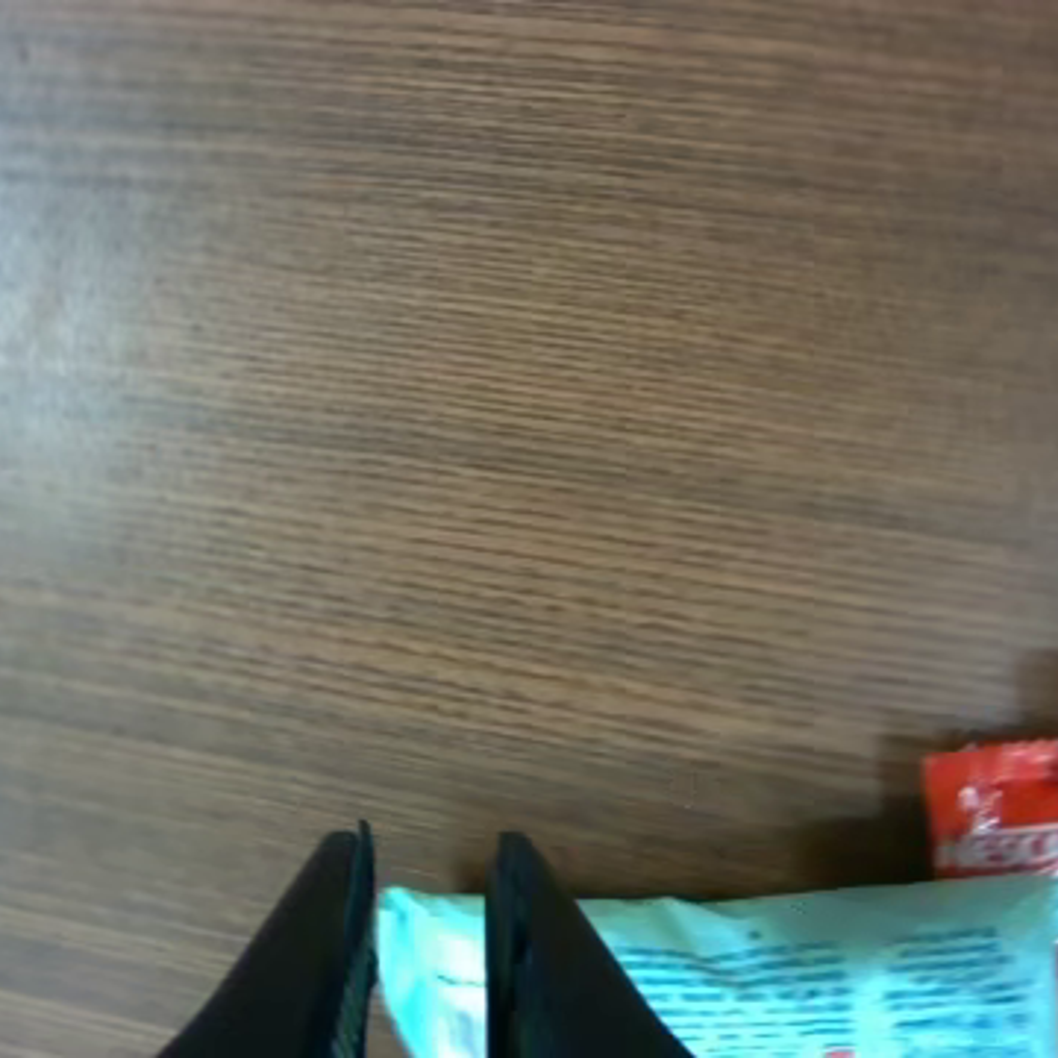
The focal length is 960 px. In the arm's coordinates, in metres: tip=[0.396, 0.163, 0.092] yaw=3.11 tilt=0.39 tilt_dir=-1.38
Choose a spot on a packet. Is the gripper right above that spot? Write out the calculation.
Packet: pixel (1015, 792)
Spot straight below the gripper: (475, 672)
Error right in the image ~ 0.102 m
Error up in the image ~ -0.019 m
Image right, in the arm's axes = (cos(yaw), sin(yaw)) = (cos(3.11), sin(3.11)) = (-1.000, 0.032)
Image up, in the arm's axes = (-sin(yaw), cos(yaw)) = (-0.032, -1.000)
Move = error right * image right + error up * image up = 0.102 * (-1.000, 0.032) + (-0.019) * (-0.032, -1.000) = (-0.101, 0.022) m
Target = tip + move = (0.396, 0.163) + (-0.101, 0.022) = (0.295, 0.185) m
Length of the move = sqrt((-0.101)**2 + 0.022**2) = 0.103 m
Lined up (within 0.02 m)? 0.103 >= 0.02, so no
